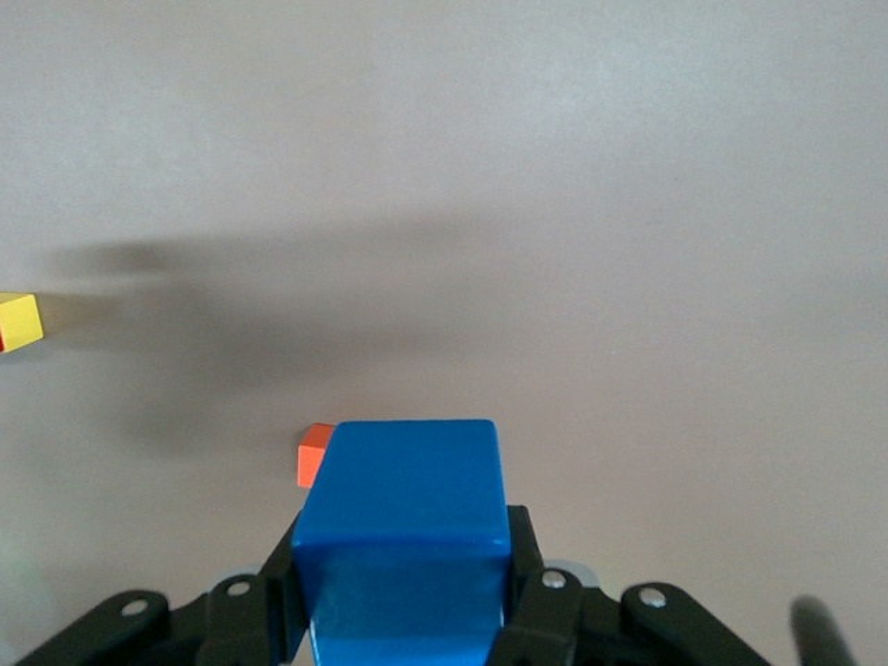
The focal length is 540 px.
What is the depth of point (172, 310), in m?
0.559
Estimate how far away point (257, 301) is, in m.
0.548
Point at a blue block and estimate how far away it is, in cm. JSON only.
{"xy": [403, 544], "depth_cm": 11.7}
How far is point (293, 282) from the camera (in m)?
0.538
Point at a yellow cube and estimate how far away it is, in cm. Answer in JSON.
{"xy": [20, 315], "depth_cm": 54.8}
